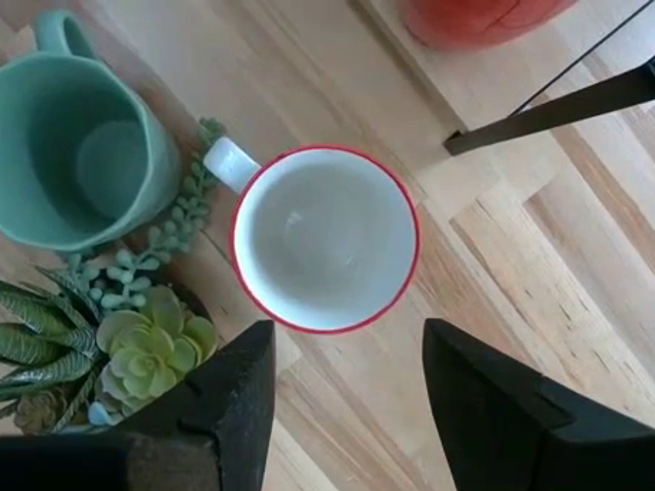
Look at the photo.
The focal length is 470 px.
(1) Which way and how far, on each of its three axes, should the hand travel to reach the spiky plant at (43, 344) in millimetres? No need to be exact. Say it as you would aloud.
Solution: One hundred thirty-six millimetres left, fifty-eight millimetres down, ninety-five millimetres forward
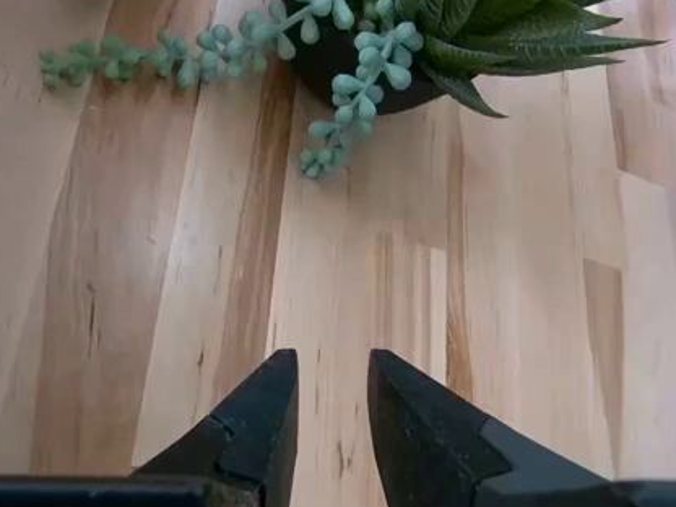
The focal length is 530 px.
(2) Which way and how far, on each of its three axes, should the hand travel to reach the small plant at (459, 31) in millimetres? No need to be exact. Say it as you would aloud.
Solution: Fifty millimetres right, seventy-six millimetres up, one hundred thirteen millimetres forward
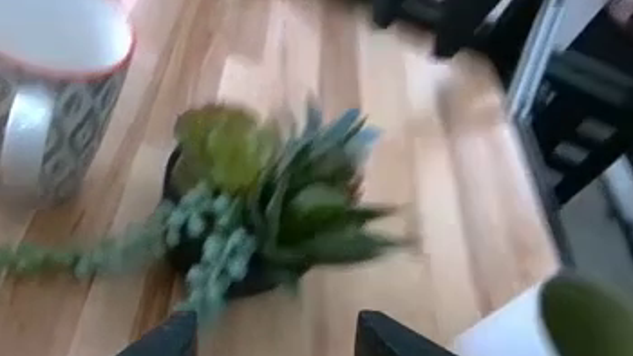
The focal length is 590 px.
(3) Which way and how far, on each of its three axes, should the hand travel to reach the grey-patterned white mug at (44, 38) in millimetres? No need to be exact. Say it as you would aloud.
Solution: One hundred three millimetres left, forty-nine millimetres up, two hundred six millimetres forward
